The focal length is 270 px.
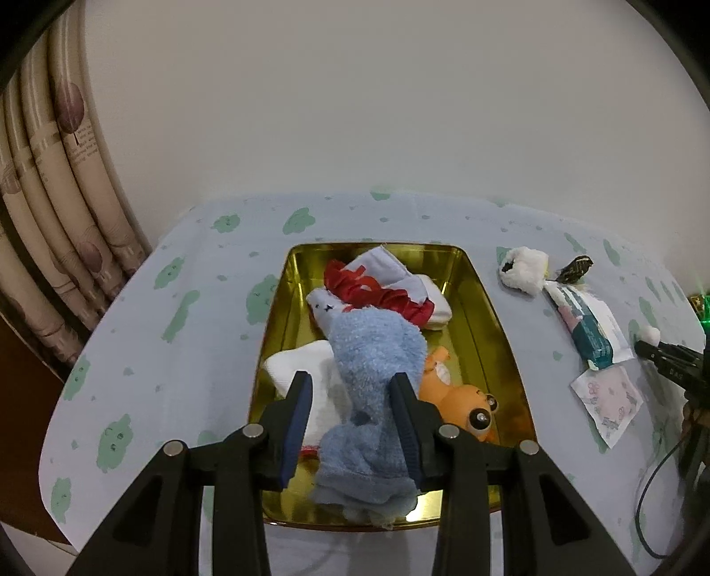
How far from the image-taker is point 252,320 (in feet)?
0.854

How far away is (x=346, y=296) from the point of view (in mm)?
216

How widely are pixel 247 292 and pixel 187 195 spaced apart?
1.186 ft

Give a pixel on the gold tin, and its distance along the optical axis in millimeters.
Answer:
[491,319], 200 millimeters

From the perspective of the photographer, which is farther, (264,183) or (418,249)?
(264,183)

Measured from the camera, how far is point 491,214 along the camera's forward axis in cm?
39.1

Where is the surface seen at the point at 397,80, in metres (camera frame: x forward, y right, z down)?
(0.290, 0.068, -0.323)

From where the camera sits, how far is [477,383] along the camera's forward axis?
0.672 ft

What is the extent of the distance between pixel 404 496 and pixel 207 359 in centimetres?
20.2

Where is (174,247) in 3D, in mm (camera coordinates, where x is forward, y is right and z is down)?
(363, -281, -91)

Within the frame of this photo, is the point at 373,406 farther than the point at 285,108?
No

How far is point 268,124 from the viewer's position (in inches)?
14.02

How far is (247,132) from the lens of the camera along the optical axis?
36.7 cm

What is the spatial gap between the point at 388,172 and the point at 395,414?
402 mm

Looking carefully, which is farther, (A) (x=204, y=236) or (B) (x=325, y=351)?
(A) (x=204, y=236)

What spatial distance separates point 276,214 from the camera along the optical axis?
1.317 ft

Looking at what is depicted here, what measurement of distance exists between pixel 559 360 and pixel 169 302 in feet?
1.448

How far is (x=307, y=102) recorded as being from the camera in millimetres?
327
